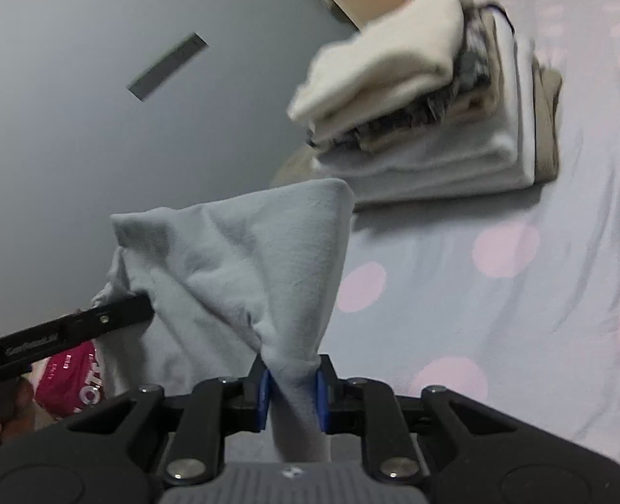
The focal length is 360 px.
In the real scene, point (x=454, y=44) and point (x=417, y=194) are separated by 190mm, point to point.
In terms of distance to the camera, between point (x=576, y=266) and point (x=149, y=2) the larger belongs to point (x=149, y=2).
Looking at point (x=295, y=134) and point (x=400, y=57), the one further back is point (x=295, y=134).
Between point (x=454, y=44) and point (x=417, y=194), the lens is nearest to point (x=454, y=44).
